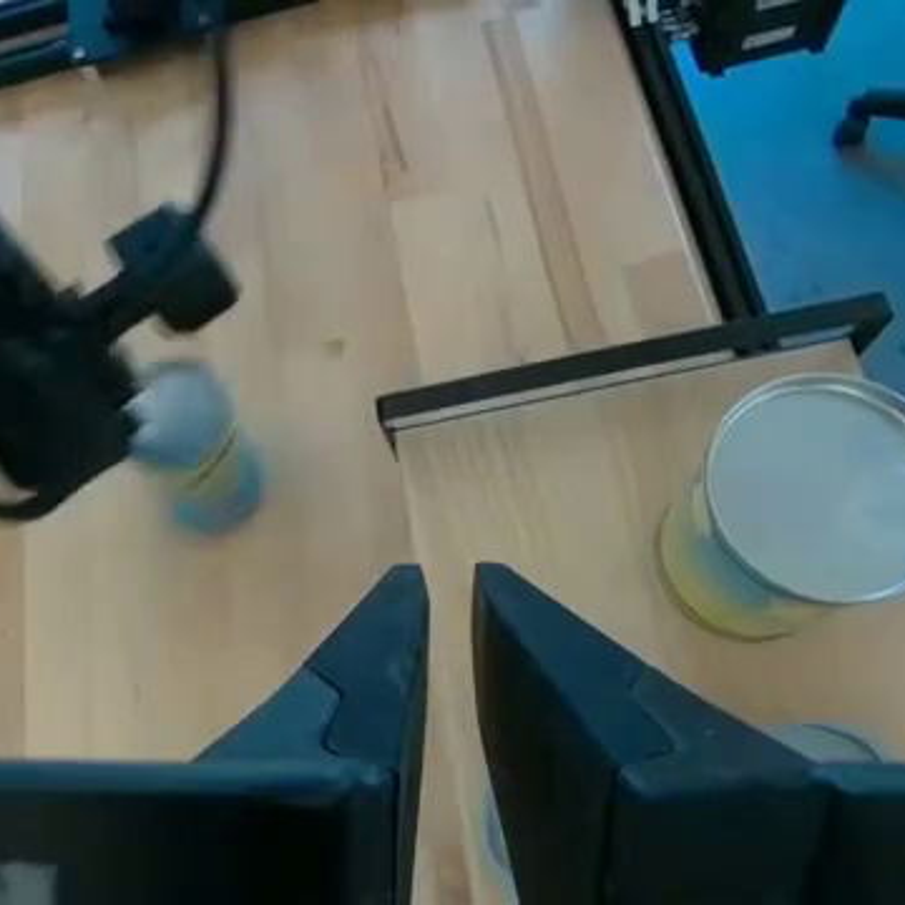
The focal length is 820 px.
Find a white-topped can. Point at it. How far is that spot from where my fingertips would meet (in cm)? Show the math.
Where the fingertips would meet: pixel (441, 603), depth ≈ 11.0 cm
White-topped can: pixel (815, 524), depth ≈ 23.2 cm
Forward = object depth - fingertip depth = 23.2 - 11.0 = 12.2 cm
Right of the fingertips ≈ 11.9 cm
Down from the fingertips ≈ -0.1 cm
Distance = √(forward² + right² + down²) = √(12.2² + 11.9² + (-0.1)²) = 17.0 cm
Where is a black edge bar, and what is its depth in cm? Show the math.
Location: (853, 318)
Edges: (377, 418), (890, 317)
Span in the image = √((890 - 377)² + (418 - 317)²) = 523 px
Actual span ≈ 20.5 cm
Distance from the camera = focal length × actual span / span in the image = 820 × 20.5 / 523 = 32.1 cm
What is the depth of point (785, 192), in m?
1.43
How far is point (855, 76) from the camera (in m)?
1.49
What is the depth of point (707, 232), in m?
0.54
